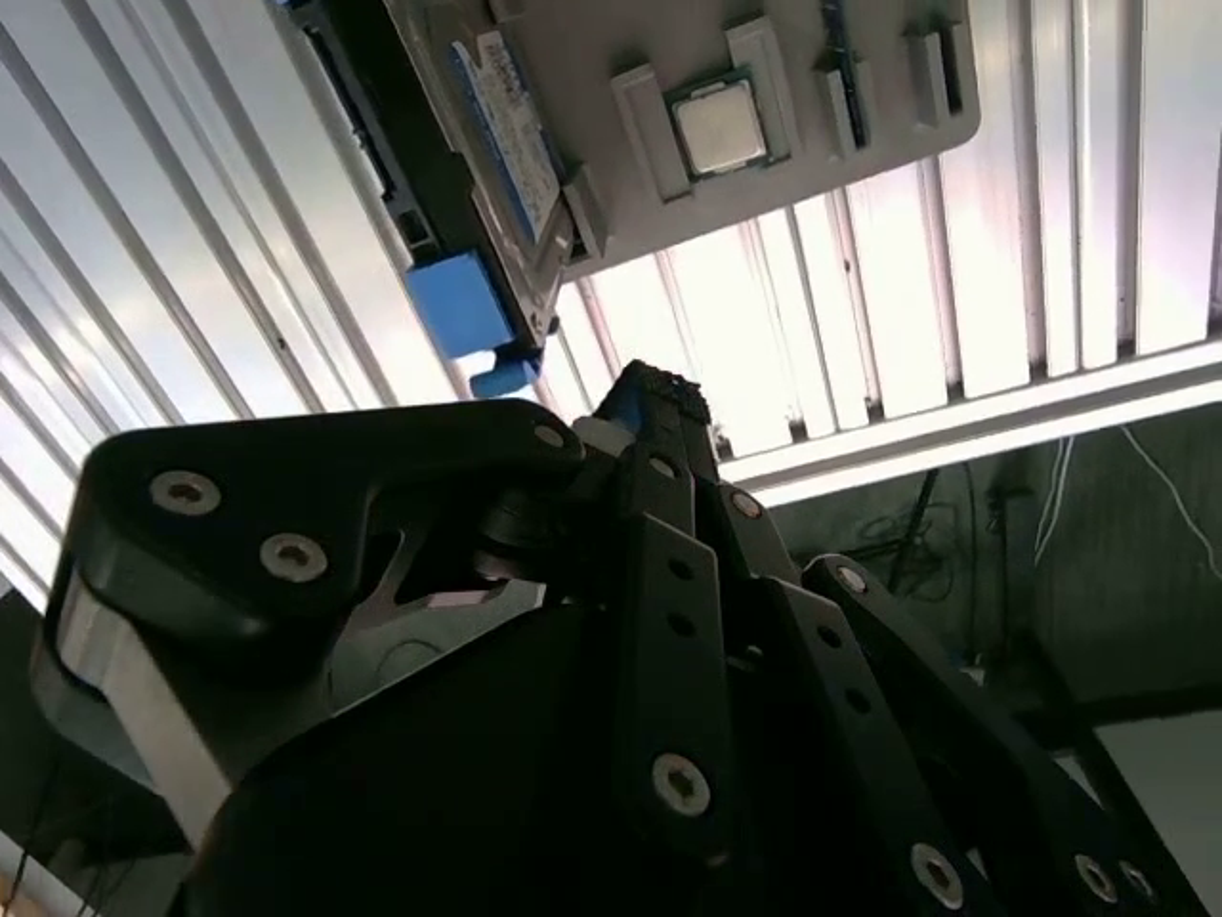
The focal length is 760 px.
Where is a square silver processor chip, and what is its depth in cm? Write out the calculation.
Pixel: (718, 119)
Edge pixels: (709, 85), (730, 169)
Span in pixels = sqrt((730 - 709)**2 + (169 - 85)**2) = 87 px
Physical span ~ 3.3 cm
Depth = focal length * physical span / span in pixels = 760 * 3.3 / 87 = 28.8 cm
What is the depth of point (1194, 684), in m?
1.60
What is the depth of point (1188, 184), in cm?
32.4
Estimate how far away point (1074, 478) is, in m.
1.36
